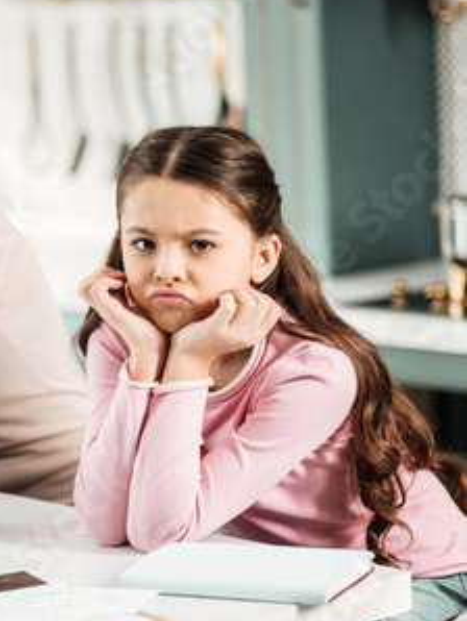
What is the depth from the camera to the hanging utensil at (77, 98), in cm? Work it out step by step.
Edges: (71, 23), (77, 171)
Actual span across the view: about 26.1 cm
Span in pixels = sqrt((77 - 71)^2 + (171 - 23)^2) = 148 px
Focal length: about 3040 px
Depth = focal length * actual span / span in pixels = 3040 * 26.1 / 148 = 536.1 cm
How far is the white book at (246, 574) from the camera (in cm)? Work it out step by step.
Edges: (131, 564), (361, 580)
Actual span across the view: about 20.6 cm
Span in pixels = sqrt((361 - 131)^2 + (580 - 564)^2) = 231 px
Depth = focal length * actual span / span in pixels = 3040 * 20.6 / 231 = 271.1 cm
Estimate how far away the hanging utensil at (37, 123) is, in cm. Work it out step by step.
Edges: (37, 28), (36, 169)
Actual span across the view: about 25.5 cm
Span in pixels = sqrt((37 - 36)^2 + (169 - 28)^2) = 141 px
Depth = focal length * actual span / span in pixels = 3040 * 25.5 / 141 = 549.8 cm
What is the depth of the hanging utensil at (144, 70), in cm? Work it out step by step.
Edges: (137, 25), (150, 129)
Actual span across the view: about 17.8 cm
Span in pixels = sqrt((150 - 137)^2 + (129 - 25)^2) = 105 px
Depth = focal length * actual span / span in pixels = 3040 * 17.8 / 105 = 515.4 cm
